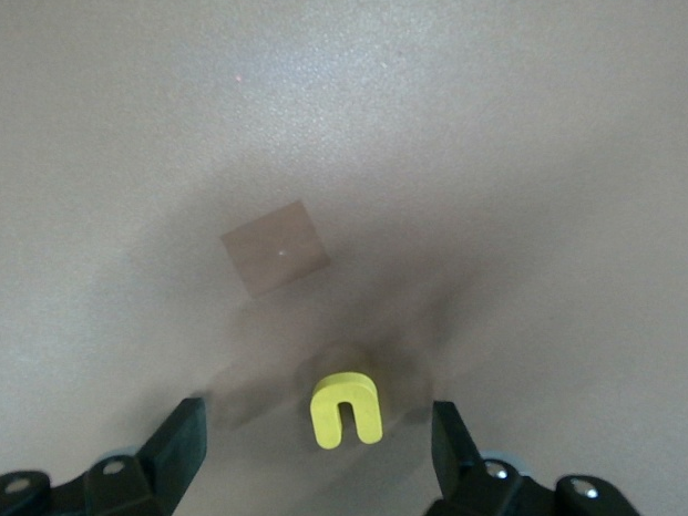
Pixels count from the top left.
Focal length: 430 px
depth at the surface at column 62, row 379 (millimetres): 154
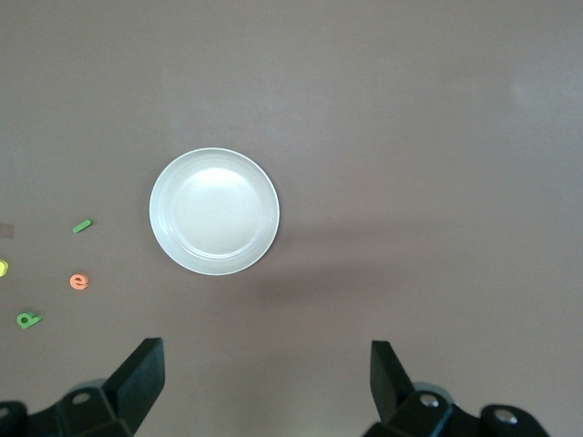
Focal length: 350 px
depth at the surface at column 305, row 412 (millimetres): 620
